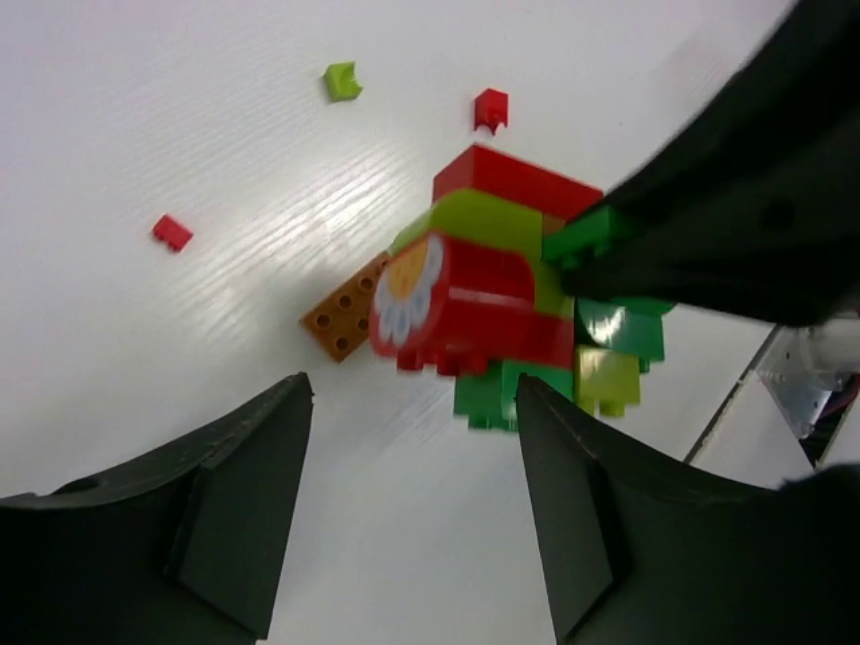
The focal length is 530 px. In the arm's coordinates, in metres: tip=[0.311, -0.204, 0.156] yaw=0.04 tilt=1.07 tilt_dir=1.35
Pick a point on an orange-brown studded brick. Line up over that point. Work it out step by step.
Orange-brown studded brick: pixel (339, 321)
Spot straight below the gripper: (304, 393)
Offset right in the picture ~ 0.016 m
Offset up in the picture ~ 0.038 m
Picture right, in the arm's axes = (cos(yaw), sin(yaw)) = (cos(0.04), sin(0.04)) = (0.999, 0.040)
Picture up, in the arm's axes = (-sin(yaw), cos(yaw)) = (-0.040, 0.999)
Move = offset right * picture right + offset up * picture up = 0.016 * (0.999, 0.040) + 0.038 * (-0.040, 0.999) = (0.014, 0.039) m
Goal = tip + move = (0.311, -0.204) + (0.014, 0.039) = (0.325, -0.165) m
Distance to move = sqrt(0.014**2 + 0.039**2) = 0.041 m
Lined up to begin with (within 0.02 m)? 0.041 >= 0.02, so no
